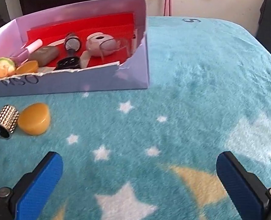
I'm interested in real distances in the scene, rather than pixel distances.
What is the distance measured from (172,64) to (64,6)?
265mm

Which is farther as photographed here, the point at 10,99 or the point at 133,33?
the point at 133,33

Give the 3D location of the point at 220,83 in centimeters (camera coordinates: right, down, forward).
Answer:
(10.1, -3.1, 20.5)

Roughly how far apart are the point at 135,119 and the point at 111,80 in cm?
5.0

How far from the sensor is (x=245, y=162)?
0.128m

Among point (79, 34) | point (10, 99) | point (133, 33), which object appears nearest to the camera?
point (10, 99)

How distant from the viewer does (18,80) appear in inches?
7.35

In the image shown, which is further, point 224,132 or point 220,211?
point 224,132

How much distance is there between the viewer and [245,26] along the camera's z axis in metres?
1.146

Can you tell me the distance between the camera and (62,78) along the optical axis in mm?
188

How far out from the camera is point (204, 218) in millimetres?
104

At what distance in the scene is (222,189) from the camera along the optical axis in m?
0.116

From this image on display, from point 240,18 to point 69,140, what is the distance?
1.447 meters

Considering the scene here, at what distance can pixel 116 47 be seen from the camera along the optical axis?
0.872 ft

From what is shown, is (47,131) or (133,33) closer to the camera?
(47,131)

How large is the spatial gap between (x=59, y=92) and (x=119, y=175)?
0.434ft

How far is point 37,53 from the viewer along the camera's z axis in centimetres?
26.8

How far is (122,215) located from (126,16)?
339 millimetres

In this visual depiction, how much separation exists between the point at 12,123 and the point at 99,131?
97 mm

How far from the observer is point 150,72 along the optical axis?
232 mm

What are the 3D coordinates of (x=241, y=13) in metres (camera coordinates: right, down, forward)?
(0.783, -0.702, 1.077)

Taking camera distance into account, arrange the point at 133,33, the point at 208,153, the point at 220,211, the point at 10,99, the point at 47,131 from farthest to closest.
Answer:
the point at 133,33 > the point at 10,99 > the point at 47,131 > the point at 208,153 > the point at 220,211

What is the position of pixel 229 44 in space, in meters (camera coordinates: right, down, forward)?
(0.166, -0.114, 0.284)
